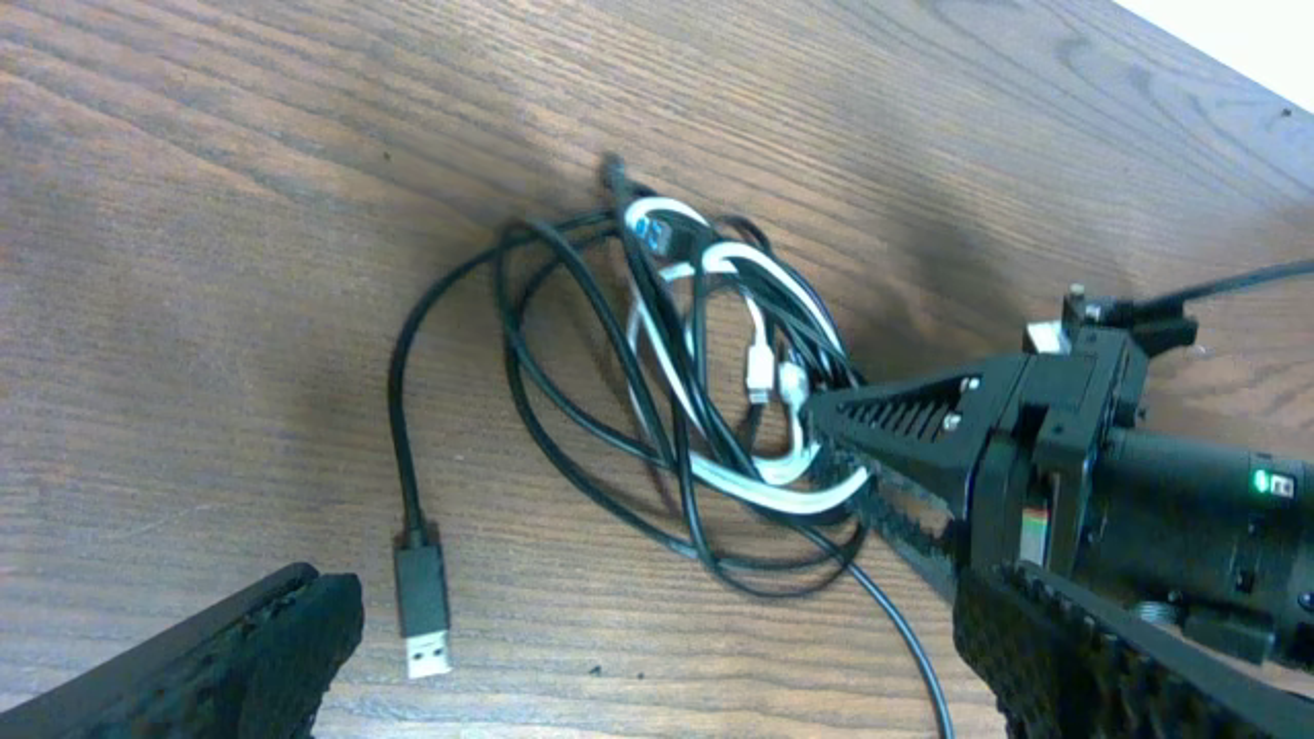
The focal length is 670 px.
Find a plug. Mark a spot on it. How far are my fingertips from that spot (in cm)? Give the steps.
Where the fingertips would meet: at (656, 605), depth ≈ 9.5 cm
Plug: at (417, 561), depth ≈ 21.5 cm
Forward = object depth - fingertip depth = 21.5 - 9.5 = 12.0 cm
Right of the fingertips ≈ -7.8 cm
Down from the fingertips ≈ 2.8 cm
Distance = sqrt(forward^2 + right^2 + down^2) = sqrt(12.0^2 + (-7.8)^2 + 2.8^2) = 14.6 cm
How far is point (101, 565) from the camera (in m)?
0.184
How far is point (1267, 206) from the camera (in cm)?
56.1
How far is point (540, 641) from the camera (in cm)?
22.7
